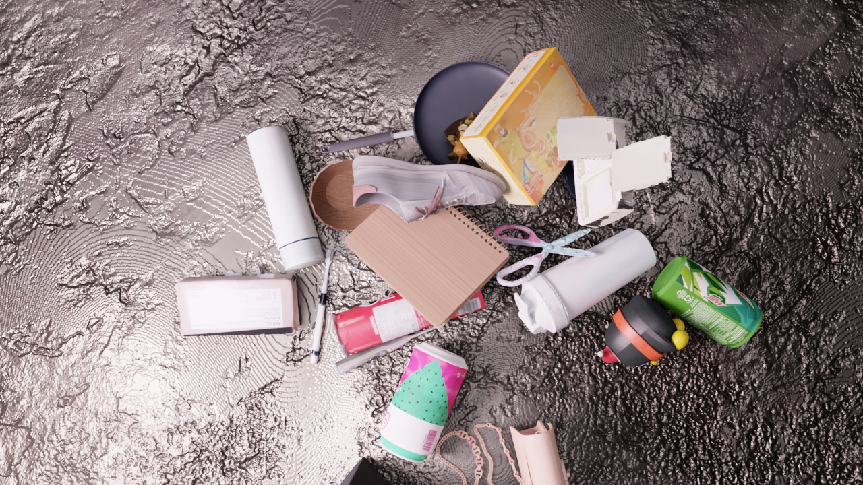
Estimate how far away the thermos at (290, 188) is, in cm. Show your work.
Edge pixels: (263, 127), (305, 267)
Real span across the view: about 23.6 cm
Span in the image = sqrt((305 - 263)^2 + (267 - 127)^2) = 146 px
Focal length: about 620 px
Distance from the camera = focal length * real span / span in the image = 620 * 23.6 / 146 = 100.2 cm
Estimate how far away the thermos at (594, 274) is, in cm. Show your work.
Edge pixels: (521, 320), (648, 240)
Real span across the view: about 23.3 cm
Span in the image = sqrt((648 - 521)^2 + (320 - 240)^2) = 150 px
Distance from the camera = focal length * real span / span in the image = 620 * 23.3 / 150 = 96.3 cm
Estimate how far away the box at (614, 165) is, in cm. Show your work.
Edge pixels: (558, 155), (672, 155)
Real span across the view: about 15.4 cm
Span in the image = 672 - 558 = 114 px
Distance from the camera = focal length * real span / span in the image = 620 * 15.4 / 114 = 83.8 cm
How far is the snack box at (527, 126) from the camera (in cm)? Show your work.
Edge pixels: (562, 57), (479, 166)
Real span across the view: about 21.0 cm
Span in the image = sqrt((562 - 479)^2 + (166 - 57)^2) = 137 px
Distance from the camera = focal length * real span / span in the image = 620 * 21.0 / 137 = 95.0 cm
